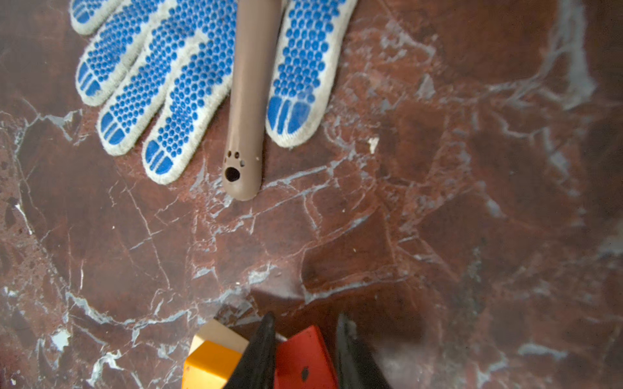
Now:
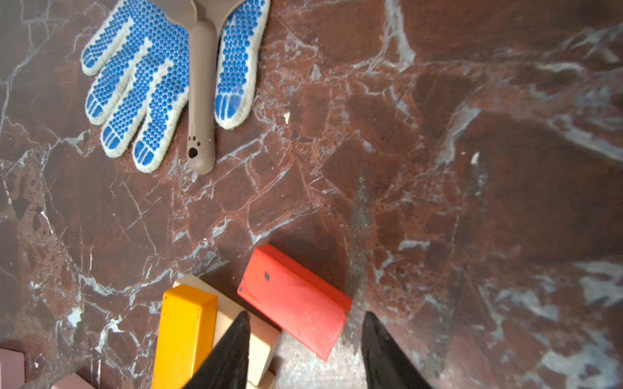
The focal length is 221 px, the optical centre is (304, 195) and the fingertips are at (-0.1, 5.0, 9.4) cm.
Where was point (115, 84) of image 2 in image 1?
[119, 54]
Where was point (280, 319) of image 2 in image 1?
out of view
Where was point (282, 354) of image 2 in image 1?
out of view
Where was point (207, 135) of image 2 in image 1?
[254, 152]
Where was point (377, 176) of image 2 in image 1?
[502, 252]
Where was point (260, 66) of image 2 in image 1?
[340, 63]
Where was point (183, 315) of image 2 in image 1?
out of view
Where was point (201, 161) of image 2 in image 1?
[242, 184]
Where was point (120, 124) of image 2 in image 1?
[126, 113]
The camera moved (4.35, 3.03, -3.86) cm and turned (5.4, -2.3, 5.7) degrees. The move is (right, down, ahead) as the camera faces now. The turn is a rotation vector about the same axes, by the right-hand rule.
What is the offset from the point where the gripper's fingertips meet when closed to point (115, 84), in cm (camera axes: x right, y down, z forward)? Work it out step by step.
Same point in image 1: (119, 54)
Lens distortion: small
With the camera's turn undone = (119, 54) rotated by (-5.4, 2.3, -5.7) degrees = (131, 102)
Parallax in y = 102 - 84 = 18 px
Pixels from centre = 102 - 195 = -93 px
Depth = (focal length · move down - pixels from centre · move ahead) / parallax = (221 · 3.03 - (-93) · (-3.86)) / 18 = (669.63 - 358.98) / 18 = 310.65 / 18 = 17.3 cm
Right of the camera ≈ -14.8 cm
Down from the camera ≈ -8.3 cm
From the fingertips = (right, down, depth) - fingertips = (-14.8, -8.3, 17.3) - (-0.1, 5.0, 9.4) = (-14.7, -13.3, 7.9) cm
Between the fingers? no
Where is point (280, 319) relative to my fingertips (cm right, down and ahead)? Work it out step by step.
Same point in image 1: out of view, so can't triangulate
Estimated depth ≈ 11.8 cm
Right of the camera ≈ -1.2 cm
Down from the camera ≈ 6.2 cm
From the fingertips = (right, down, depth) - fingertips = (-1.2, 6.2, 11.8) - (-0.1, 5.0, 9.4) = (-1.1, 1.2, 2.4) cm
Between the fingers? no
